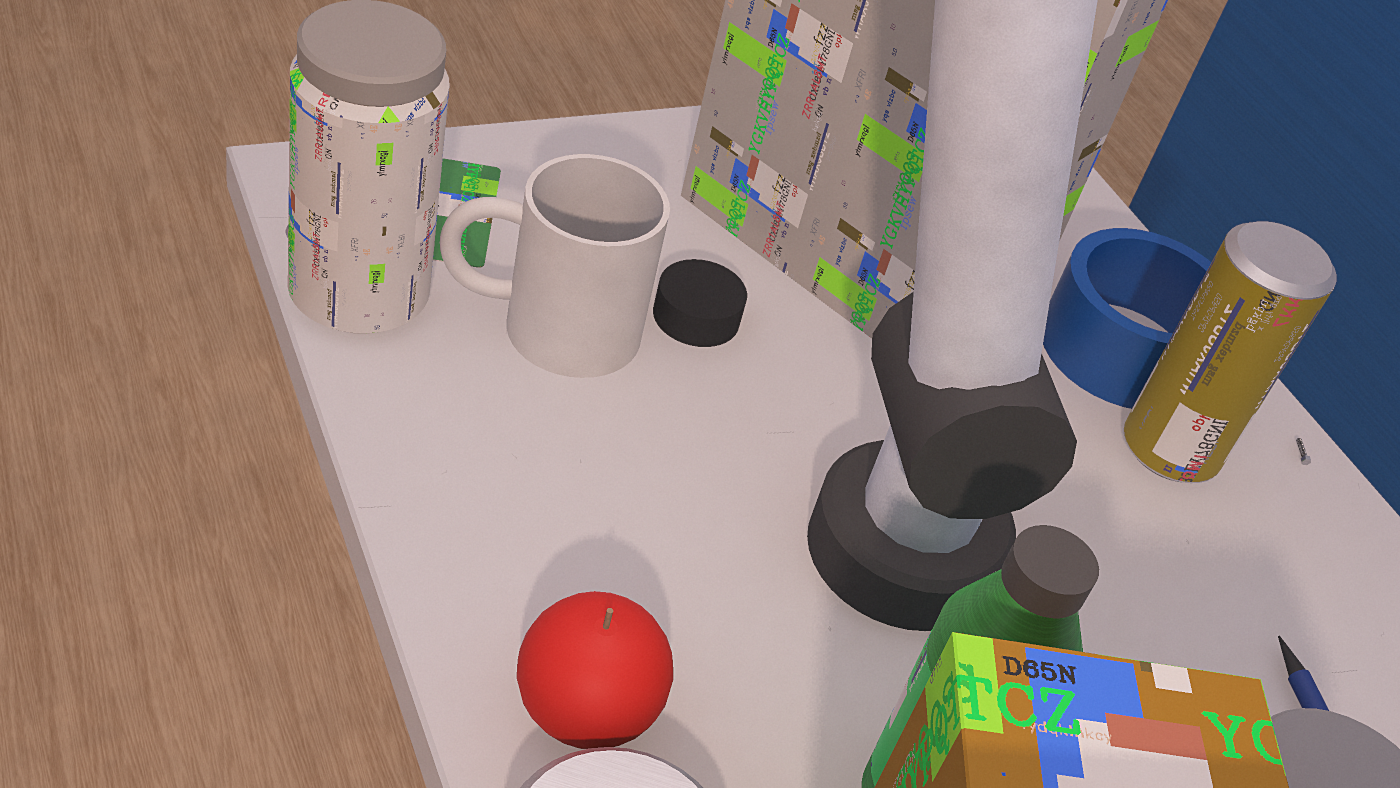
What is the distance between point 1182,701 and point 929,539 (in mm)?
195

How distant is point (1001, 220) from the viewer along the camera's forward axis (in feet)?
1.817

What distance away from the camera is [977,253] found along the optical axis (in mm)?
566

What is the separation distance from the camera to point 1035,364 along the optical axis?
2.040ft

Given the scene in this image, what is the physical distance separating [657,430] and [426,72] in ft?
0.657

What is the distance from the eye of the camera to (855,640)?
68.9 centimetres

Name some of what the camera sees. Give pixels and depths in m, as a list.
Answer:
- mug (565, 275): 0.728 m
- can (1228, 350): 0.737 m

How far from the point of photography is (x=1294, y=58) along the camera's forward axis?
105.2cm

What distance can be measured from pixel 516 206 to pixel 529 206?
0.68 inches

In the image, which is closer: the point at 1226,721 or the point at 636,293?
the point at 1226,721

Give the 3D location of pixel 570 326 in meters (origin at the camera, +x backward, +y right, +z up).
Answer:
(-0.748, -0.061, 0.032)

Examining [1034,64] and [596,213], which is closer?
[1034,64]

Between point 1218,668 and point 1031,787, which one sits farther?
point 1218,668

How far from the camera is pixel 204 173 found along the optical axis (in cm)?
176.4

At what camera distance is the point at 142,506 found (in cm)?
142.4

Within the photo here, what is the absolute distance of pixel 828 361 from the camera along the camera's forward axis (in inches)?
32.10

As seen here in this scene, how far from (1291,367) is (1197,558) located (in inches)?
15.18

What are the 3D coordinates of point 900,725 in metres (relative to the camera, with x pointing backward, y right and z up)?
(-0.595, 0.076, -0.125)
